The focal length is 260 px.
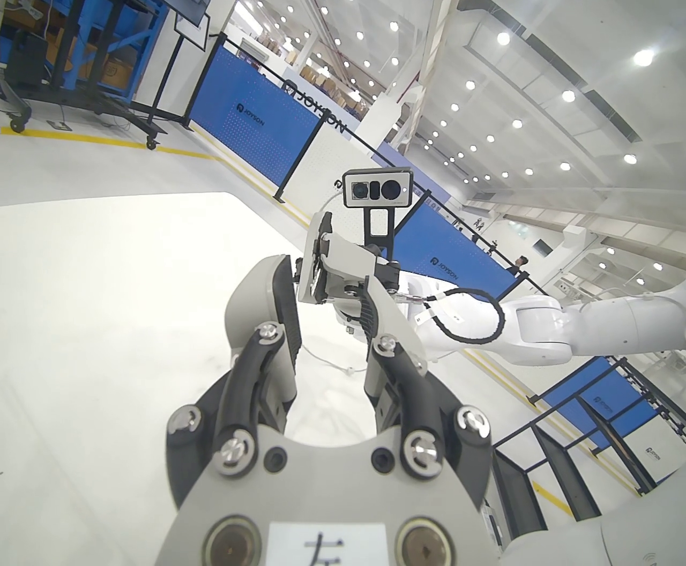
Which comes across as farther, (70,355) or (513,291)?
(513,291)

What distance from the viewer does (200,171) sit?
2.424 metres

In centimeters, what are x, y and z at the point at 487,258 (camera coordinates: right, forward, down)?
(183.4, 300.6, -30.9)

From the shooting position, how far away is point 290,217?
3.104 m

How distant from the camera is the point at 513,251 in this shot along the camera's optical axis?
19.263ft

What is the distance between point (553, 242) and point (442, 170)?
3121mm

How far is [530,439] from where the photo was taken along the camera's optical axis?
2.682m

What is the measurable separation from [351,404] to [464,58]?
5938 mm

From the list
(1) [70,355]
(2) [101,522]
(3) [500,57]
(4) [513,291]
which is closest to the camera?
(2) [101,522]

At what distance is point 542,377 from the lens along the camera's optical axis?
3.774 metres

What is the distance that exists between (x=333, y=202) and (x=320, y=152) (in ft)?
1.951

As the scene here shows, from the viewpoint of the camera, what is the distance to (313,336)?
0.477 metres

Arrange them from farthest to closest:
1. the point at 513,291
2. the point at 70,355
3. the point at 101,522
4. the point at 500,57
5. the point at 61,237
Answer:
the point at 500,57
the point at 513,291
the point at 61,237
the point at 70,355
the point at 101,522

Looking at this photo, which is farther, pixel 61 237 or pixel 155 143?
pixel 155 143

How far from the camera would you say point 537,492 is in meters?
1.971

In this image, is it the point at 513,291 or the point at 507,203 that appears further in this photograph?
the point at 507,203

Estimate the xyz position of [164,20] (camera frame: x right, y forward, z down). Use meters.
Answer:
(-1.608, 2.175, -2.507)

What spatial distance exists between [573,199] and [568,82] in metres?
2.891

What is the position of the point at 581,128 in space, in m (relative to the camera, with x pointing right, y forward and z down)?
(4.065, 3.829, -2.544)

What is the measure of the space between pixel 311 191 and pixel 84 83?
7.445 feet

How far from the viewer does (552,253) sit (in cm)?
503.1

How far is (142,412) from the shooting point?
8.78 inches

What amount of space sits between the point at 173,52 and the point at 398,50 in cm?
463.3
